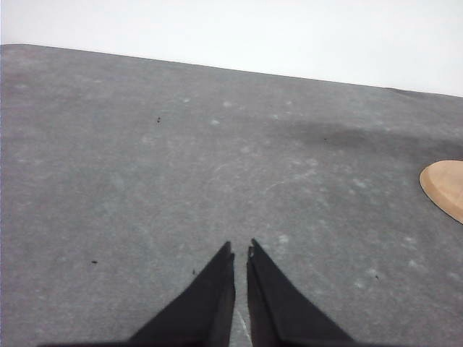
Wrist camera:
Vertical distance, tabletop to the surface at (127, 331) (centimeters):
0
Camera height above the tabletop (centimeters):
20
